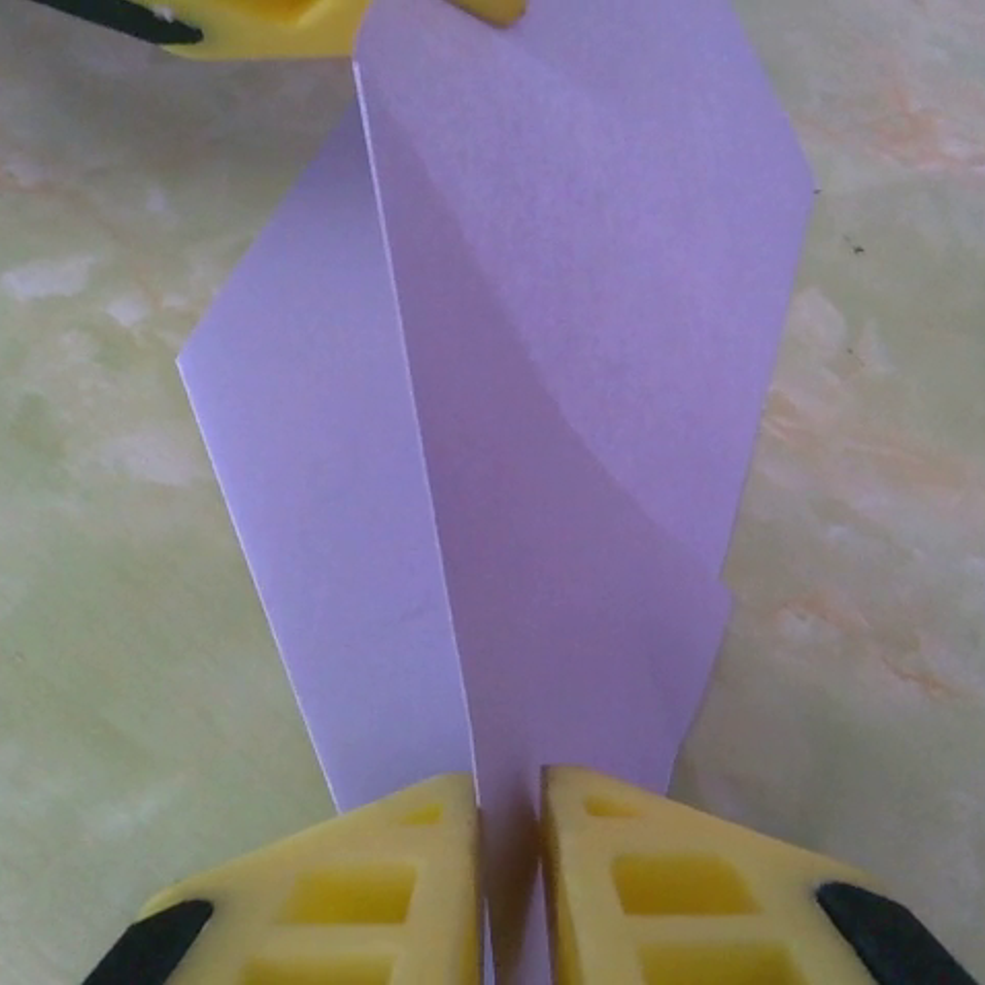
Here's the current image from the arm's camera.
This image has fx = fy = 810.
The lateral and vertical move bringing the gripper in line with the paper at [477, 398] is 0.2 inches to the left and 1.2 inches up.
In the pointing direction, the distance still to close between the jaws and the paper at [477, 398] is 2.3 inches.
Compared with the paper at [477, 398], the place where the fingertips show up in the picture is lower.
